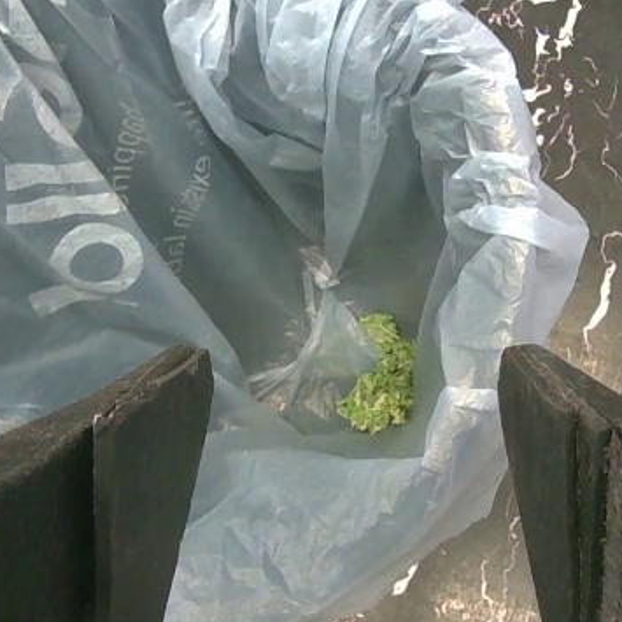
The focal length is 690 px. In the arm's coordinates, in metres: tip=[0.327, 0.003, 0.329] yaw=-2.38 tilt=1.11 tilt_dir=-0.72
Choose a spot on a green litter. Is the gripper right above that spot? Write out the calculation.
Green litter: pixel (381, 398)
Where the gripper would land: (429, 401)
Gap right in the picture ≈ -0.029 m
Gap up in the picture ≈ 0.001 m
Picture right, in the arm's axes = (cos(yaw), sin(yaw)) = (cos(-2.38), sin(-2.38)) = (-0.724, -0.690)
Picture up, in the arm's axes = (-sin(yaw), cos(yaw)) = (0.690, -0.724)
Move = gap right * picture right + gap up * picture up = -0.029 * (-0.724, -0.690) + 0.001 * (0.690, -0.724) = (0.022, 0.019) m
New position = tip + move = (0.327, 0.003) + (0.022, 0.019) = (0.349, 0.022) m
Length of the move = sqrt(0.022^2 + 0.019^2) = 0.029 m
Lined up (within 0.02 m)? 0.029 >= 0.02, so no
